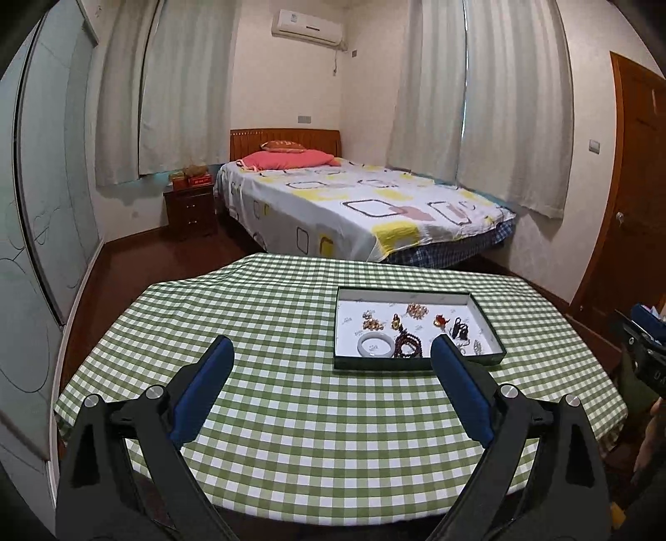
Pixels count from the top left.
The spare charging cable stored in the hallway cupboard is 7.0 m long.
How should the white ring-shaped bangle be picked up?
Gently, by its rim

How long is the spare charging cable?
7.0 m

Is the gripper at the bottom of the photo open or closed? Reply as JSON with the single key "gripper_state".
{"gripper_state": "open"}

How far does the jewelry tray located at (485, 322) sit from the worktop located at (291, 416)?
About 0.43 metres

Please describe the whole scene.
A table with a green and white checked cloth stands in a bedroom, with a shallow dark-edged tray of jewelry and small trinkets on it. Behind it are a bed with a patterned cover and a red pillow, a small nightstand, pale curtains and a wall-mounted air conditioner. Dark gripper fingers with blue pads reach in from the bottom of the photo.

